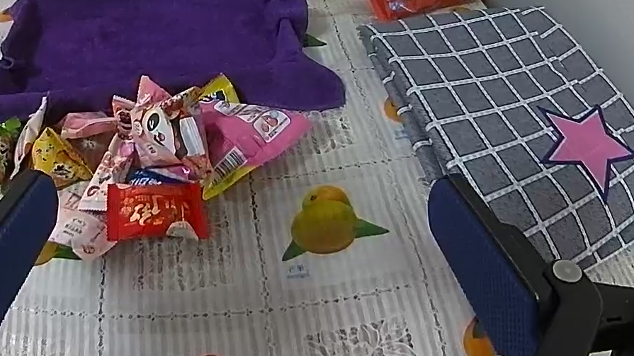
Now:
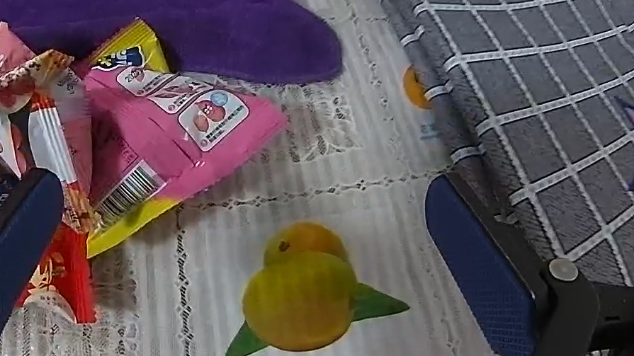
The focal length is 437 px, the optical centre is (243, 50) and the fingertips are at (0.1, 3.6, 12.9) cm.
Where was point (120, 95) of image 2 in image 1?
[218, 114]
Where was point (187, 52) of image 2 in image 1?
[249, 93]
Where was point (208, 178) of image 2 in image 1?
[271, 155]
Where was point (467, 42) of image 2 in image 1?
[422, 78]
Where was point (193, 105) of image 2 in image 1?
[260, 118]
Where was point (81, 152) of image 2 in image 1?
[204, 141]
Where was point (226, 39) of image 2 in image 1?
[272, 84]
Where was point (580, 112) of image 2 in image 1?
[504, 116]
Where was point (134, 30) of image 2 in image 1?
[219, 80]
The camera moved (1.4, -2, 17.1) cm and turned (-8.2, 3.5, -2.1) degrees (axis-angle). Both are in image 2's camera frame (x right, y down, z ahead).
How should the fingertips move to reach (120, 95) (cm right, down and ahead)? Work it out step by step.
Match in image 1: (218, 114)
Lens distortion: too large to triangulate
Depth by eye ≈ 19.9 cm
Right of the camera ≈ -5.8 cm
Down from the camera ≈ 2.1 cm
Offset = (right, down, depth) − fingertips = (-5.8, 2.1, 19.9) − (0.1, 3.6, 12.9) = (-5.9, -1.5, 7.0) cm
Would the fingertips close on that exact spot? no
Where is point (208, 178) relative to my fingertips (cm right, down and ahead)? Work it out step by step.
Match in image 1: (271, 155)
Lens distortion: small
With the camera's turn undone = (271, 155) rotated by (8.2, -3.5, 2.1) degrees = (241, 91)
Shift in y = 91 − 178 = -87 px
Pixels from centre = 91 − 50 = 41 px
Depth = (focal length × move down − pixels from centre × move ahead) ÷ shift = (437 × (-2) − 41 × 17.1) ÷ (-87) = (-874 − 701.1) ÷ (-87) = -1575.1 ÷ (-87) = 18.1 cm
Right of the camera ≈ -1.5 cm
Down from the camera ≈ 5.5 cm
Offset = (right, down, depth) − fingertips = (-1.5, 5.5, 18.1) − (0.1, 3.6, 12.9) = (-1.6, 1.9, 5.2) cm
Would the fingertips close on that exact spot? no
